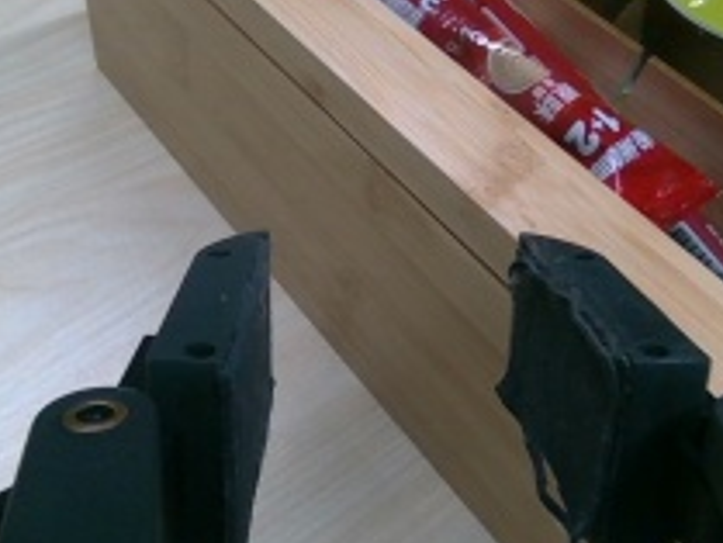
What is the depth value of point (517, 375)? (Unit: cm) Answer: 10.5
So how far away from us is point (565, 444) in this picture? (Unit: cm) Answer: 8.9
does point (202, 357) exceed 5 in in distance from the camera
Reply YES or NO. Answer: NO.
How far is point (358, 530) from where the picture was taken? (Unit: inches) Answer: 7.1
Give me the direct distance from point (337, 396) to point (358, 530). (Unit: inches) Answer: 1.4
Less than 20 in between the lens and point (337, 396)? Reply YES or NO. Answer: YES.
